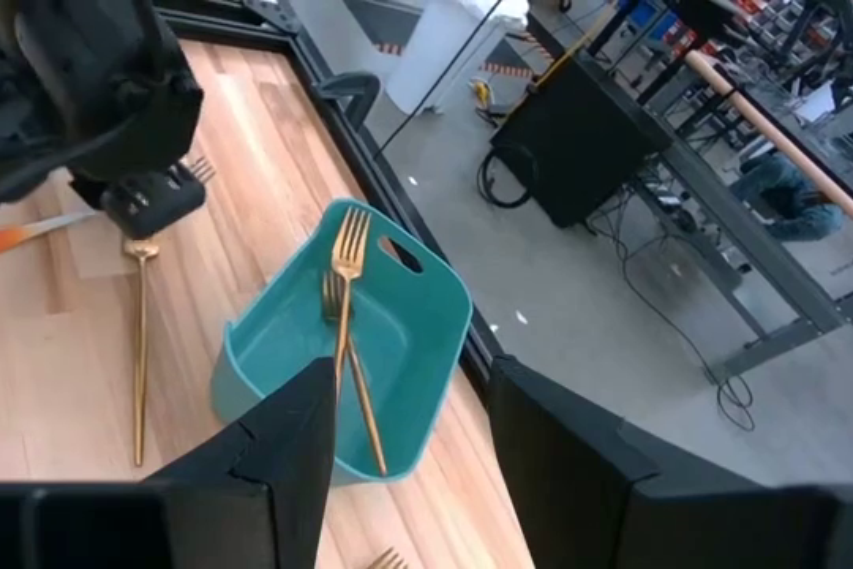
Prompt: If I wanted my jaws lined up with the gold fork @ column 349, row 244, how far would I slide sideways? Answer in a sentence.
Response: To line the gripper up with the gold fork @ column 349, row 244, it needs to move 0.027 m left.

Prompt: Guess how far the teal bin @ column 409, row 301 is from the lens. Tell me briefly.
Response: The depth of the teal bin is 0.457 m.

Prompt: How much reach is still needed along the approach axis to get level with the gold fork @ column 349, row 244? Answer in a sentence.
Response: Along the gripper's pointing direction, the gold fork @ column 349, row 244 lies ahead of the fingertips by 0.320 m.

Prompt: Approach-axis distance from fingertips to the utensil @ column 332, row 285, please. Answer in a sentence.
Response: Along where the gripper points, the separation between its tips and the utensil @ column 332, row 285 is 0.305 m.

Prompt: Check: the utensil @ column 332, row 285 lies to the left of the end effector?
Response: yes

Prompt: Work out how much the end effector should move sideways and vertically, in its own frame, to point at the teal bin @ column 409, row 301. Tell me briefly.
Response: The gripper should go 0.025 m right and 0.116 m down.

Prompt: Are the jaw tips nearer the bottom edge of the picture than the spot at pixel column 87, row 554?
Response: No.

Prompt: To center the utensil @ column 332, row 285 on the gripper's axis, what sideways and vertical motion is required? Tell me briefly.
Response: Go 0.042 m left and 0.092 m down.

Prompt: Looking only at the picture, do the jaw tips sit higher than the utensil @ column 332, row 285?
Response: No.

